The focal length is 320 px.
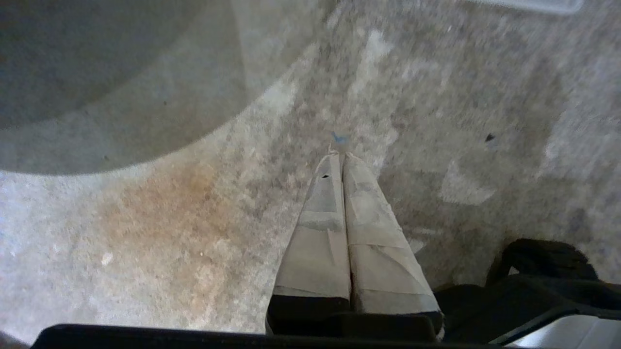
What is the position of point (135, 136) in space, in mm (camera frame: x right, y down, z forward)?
(-295, -74, 527)

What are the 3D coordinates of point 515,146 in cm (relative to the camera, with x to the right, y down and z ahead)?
(33.1, -5.6, 50.2)

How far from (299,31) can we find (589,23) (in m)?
0.44

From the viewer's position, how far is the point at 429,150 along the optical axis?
51.0cm

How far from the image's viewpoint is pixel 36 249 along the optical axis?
0.57 metres

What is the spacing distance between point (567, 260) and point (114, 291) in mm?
736

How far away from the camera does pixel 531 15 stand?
46.9 centimetres

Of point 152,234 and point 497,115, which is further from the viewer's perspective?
point 152,234

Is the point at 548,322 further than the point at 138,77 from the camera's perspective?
No

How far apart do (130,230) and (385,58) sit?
523 mm

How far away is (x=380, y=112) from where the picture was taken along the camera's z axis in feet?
1.65

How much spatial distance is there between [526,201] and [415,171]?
0.19 meters

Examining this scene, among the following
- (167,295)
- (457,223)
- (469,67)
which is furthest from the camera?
(167,295)

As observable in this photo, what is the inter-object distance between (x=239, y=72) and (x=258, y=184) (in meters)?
0.18

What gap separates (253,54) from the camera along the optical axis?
0.50 m

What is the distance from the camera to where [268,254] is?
551 mm

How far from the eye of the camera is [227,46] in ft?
1.62

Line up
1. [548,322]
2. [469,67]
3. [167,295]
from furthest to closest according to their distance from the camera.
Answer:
[167,295] > [469,67] > [548,322]

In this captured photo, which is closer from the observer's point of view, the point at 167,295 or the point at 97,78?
the point at 97,78

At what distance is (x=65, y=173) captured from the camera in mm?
543

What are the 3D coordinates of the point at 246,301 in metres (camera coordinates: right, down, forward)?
(-0.115, 0.219, 0.569)

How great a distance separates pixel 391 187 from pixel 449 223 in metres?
0.12

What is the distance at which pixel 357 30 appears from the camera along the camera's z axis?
1.585 ft
